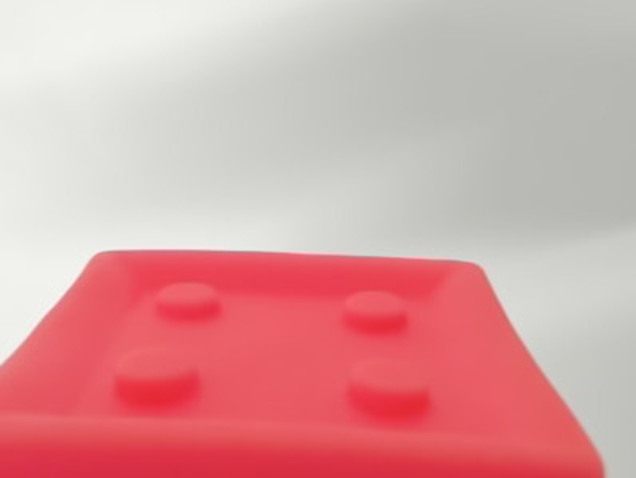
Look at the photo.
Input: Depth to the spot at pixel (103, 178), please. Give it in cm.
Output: 23.6 centimetres
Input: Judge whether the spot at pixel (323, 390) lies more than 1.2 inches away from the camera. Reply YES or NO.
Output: YES
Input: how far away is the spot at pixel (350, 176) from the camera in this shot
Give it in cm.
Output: 23.7 centimetres
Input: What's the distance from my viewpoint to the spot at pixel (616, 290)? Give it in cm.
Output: 24.7 centimetres
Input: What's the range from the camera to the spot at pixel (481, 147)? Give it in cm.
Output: 23.5 centimetres
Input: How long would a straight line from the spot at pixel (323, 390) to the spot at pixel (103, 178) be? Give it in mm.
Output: 176 millimetres
